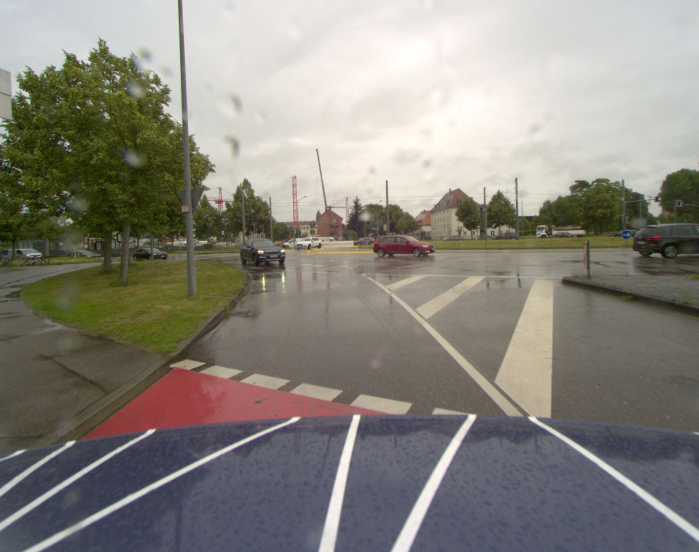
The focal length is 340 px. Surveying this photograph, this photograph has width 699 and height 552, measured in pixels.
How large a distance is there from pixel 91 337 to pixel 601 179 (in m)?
94.8

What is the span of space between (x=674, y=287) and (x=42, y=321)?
15136 mm

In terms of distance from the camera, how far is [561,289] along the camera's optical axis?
9594 mm

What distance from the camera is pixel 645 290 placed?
805 cm

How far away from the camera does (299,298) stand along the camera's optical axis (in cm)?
993

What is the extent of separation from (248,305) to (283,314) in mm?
1657

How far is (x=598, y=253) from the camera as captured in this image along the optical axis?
20523 millimetres

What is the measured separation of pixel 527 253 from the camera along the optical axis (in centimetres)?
2195

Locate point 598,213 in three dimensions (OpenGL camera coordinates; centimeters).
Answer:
(5107, 1295, -6815)

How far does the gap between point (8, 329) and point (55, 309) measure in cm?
197

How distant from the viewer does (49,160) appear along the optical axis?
475 inches

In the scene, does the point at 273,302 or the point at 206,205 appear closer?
the point at 273,302

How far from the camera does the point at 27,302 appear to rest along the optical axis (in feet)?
36.4

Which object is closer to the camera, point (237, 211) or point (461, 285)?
point (461, 285)

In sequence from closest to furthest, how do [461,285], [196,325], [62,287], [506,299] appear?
1. [196,325]
2. [506,299]
3. [461,285]
4. [62,287]

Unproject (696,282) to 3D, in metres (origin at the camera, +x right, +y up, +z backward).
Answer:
(8.94, -0.14, -8.64)

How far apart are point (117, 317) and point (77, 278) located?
47.3 feet

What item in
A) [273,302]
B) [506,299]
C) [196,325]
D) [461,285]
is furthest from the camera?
[461,285]

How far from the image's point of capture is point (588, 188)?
7434 cm

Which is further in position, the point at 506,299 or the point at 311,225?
the point at 311,225

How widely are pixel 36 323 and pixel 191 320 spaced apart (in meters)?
3.64

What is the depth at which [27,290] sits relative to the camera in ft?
46.5

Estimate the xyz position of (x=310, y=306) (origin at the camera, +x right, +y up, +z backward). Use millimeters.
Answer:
(-964, -741, -8678)
